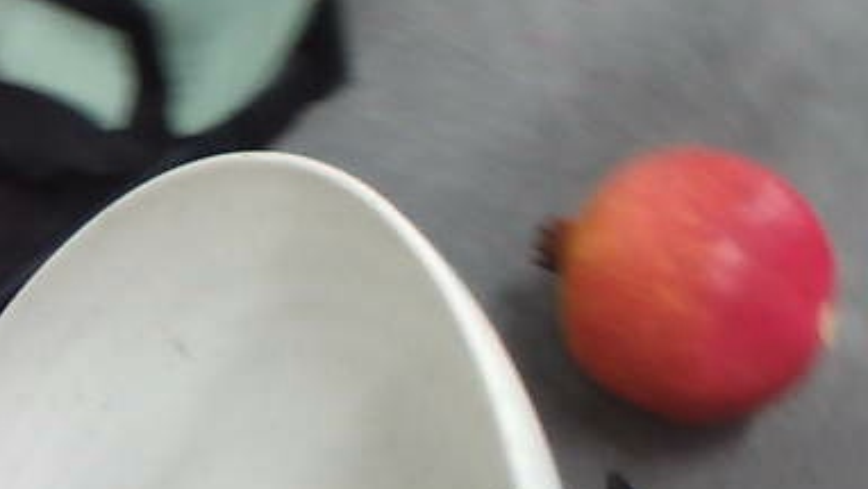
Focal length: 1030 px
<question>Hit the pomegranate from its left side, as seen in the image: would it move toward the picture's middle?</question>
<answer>no</answer>
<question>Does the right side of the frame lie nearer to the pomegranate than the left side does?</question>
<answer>yes</answer>
